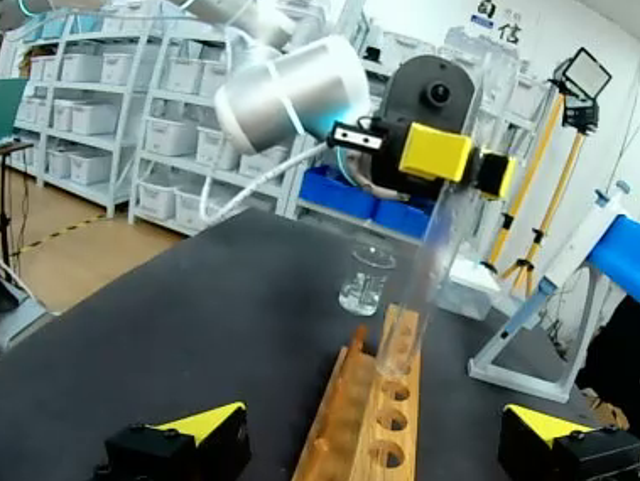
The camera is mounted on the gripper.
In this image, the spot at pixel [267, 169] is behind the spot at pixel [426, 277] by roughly 6.2 feet.
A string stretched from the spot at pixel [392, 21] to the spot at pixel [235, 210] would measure 5.4 feet.
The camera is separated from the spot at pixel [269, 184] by 6.8 feet.
